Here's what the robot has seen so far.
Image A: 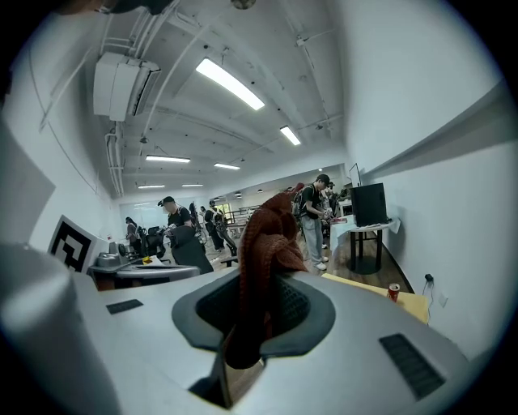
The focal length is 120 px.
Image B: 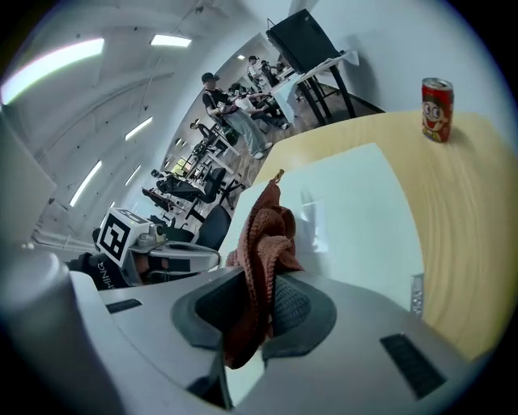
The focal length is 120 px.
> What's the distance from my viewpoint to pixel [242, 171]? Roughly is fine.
238 cm.
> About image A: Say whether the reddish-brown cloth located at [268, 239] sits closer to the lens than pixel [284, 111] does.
Yes.
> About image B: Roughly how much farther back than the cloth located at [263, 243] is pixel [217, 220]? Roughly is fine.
95 cm.
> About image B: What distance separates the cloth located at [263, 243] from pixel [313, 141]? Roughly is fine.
30 cm.
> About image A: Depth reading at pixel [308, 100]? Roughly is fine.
220 cm.
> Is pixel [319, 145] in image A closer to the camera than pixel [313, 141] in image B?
No.
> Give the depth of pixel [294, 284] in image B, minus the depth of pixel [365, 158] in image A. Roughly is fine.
-177 cm.
